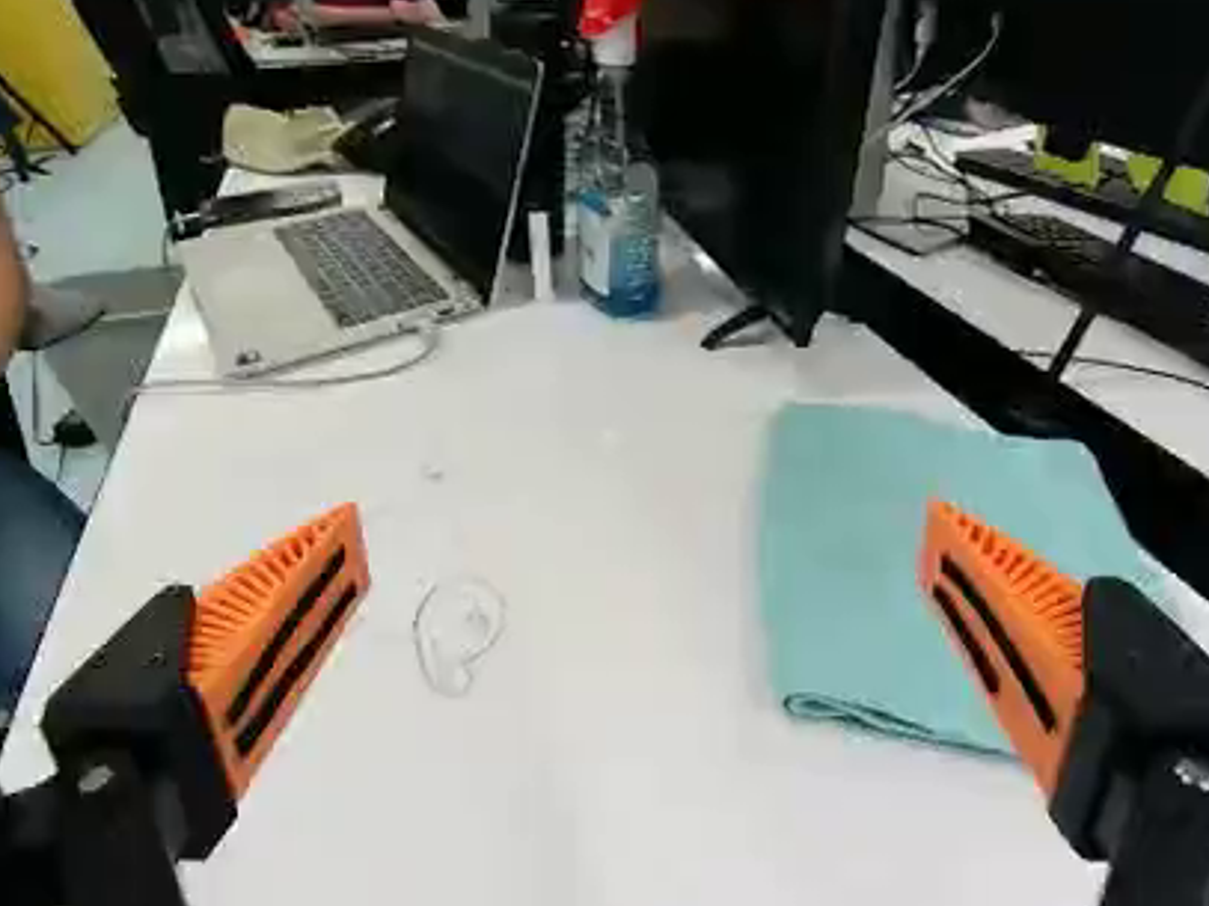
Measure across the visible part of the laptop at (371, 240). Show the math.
Actual span ≈ 34.4 cm
Edge pixels: (225, 374), (539, 88)
Span in pixels = √((539 - 225)² + (374 - 88)²) = 425 px
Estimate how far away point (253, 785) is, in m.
0.30
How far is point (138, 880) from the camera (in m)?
0.09
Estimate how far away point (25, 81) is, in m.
3.16
